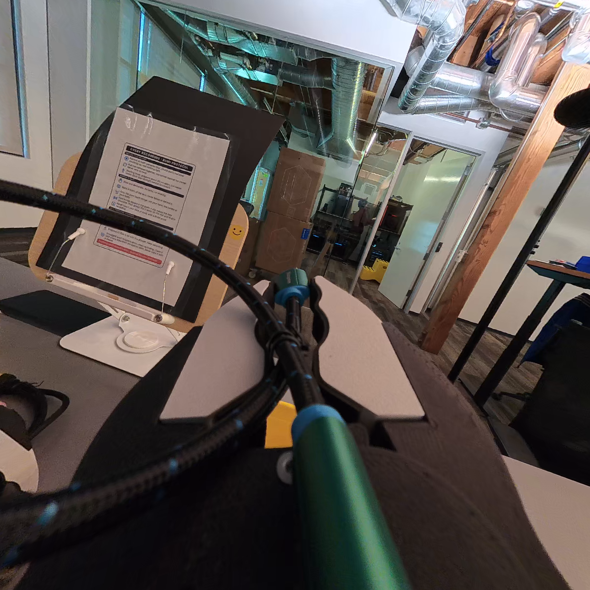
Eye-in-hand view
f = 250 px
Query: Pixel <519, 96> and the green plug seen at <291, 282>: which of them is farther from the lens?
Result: Probably pixel <519, 96>.
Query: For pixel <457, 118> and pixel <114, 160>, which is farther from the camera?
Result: Pixel <457, 118>, by depth.
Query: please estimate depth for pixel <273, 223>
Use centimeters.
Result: Pixel <273, 223> sits about 306cm away.
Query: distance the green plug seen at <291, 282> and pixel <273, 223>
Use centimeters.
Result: Just about 307cm.
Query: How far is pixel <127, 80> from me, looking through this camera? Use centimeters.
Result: I'd say 328cm.
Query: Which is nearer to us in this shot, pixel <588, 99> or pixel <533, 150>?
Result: Pixel <588, 99> is nearer.
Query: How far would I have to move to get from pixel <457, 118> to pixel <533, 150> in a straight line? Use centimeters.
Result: Close to 148cm.
